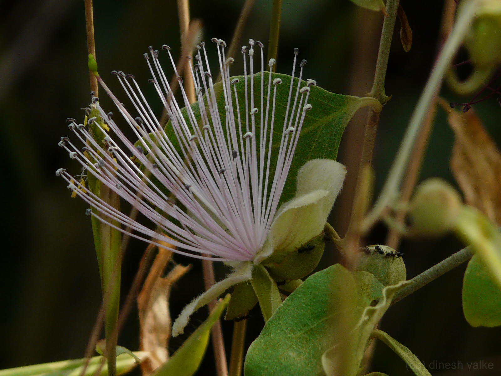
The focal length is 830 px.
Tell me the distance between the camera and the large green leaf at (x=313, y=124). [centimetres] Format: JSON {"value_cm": 13.7}
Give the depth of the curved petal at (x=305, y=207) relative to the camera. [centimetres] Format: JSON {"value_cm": 12.4}
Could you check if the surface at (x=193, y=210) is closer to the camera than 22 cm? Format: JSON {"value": true}
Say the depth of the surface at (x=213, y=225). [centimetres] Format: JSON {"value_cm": 14.0}
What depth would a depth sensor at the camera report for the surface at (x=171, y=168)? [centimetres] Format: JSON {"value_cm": 14.0}
